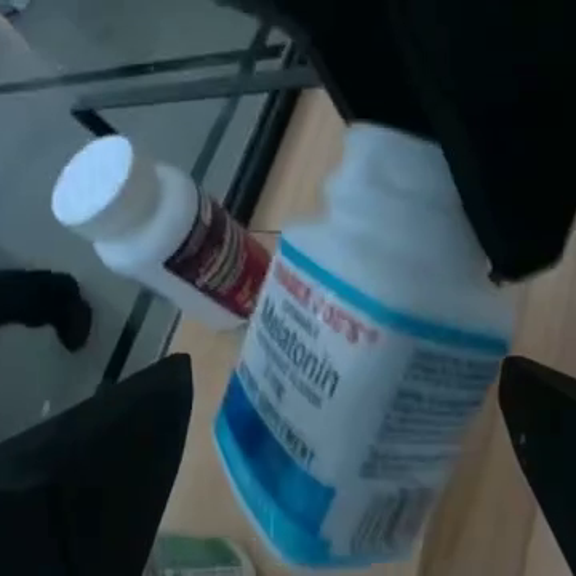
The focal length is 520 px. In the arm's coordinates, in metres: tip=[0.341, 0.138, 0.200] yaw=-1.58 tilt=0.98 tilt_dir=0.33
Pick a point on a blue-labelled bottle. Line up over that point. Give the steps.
Blue-labelled bottle: pixel (346, 399)
Where the gripper would land: (358, 383)
Offset right in the picture ≈ 0.005 m (as if seen from straight overhead; perspective puts the point's pixel left of the landing spot)
Offset up in the picture ≈ -0.011 m
Picture right, in the arm's axes = (cos(yaw), sin(yaw)) = (cos(-1.58), sin(-1.58)) = (-0.009, -1.000)
Picture up, in the arm's axes = (-sin(yaw), cos(yaw)) = (1.000, -0.009)
Move = offset right × picture right + offset up × picture up = 0.005 × (-0.009, -1.000) + (-0.011) × (1.000, -0.009) = (-0.011, -0.005) m
Target = tip + move = (0.341, 0.138) + (-0.011, -0.005) = (0.330, 0.133) m
Length of the move = √((-0.011)² + (-0.005)²) = 0.012 m
Lined up to begin with (within 0.02 m)? 0.012 < 0.02, so yes
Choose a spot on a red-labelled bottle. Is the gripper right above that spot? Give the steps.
Red-labelled bottle: pixel (164, 232)
Where the gripper would land: (358, 383)
Offset right in the picture ≈ -0.118 m
Offset up in the picture ≈ 0.117 m
Picture right, in the arm's axes = (cos(yaw), sin(yaw)) = (cos(-1.58), sin(-1.58)) = (-0.009, -1.000)
Picture up, in the arm's axes = (-sin(yaw), cos(yaw)) = (1.000, -0.009)
Move = offset right × picture right + offset up × picture up = -0.118 × (-0.009, -1.000) + 0.117 × (1.000, -0.009) = (0.118, 0.117) m
Target = tip + move = (0.341, 0.138) + (0.118, 0.117) = (0.459, 0.255) m
Length of the move = √(0.118² + 0.117²) = 0.166 m
Lined up (within 0.02 m)? 0.166 ≥ 0.02, so no
